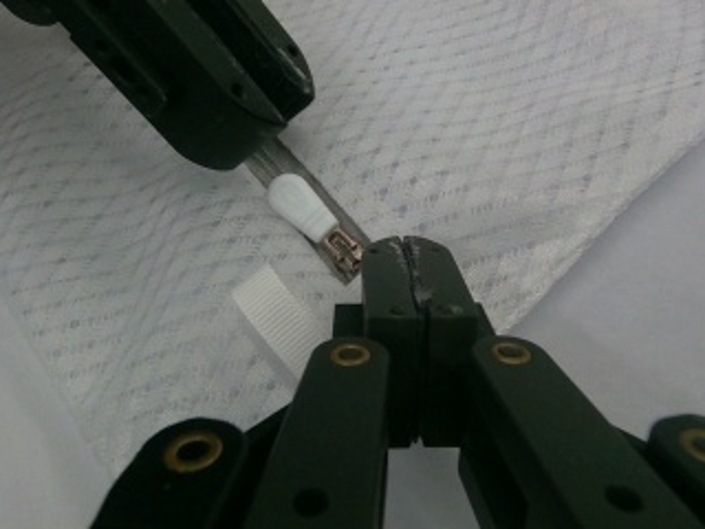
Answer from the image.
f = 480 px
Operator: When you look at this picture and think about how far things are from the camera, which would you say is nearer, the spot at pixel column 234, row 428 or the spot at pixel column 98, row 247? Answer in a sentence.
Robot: That's the spot at pixel column 234, row 428.
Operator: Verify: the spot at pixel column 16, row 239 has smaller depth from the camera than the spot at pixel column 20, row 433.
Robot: no
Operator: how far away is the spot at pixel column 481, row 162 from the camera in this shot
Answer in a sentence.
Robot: I'd say 126 mm.
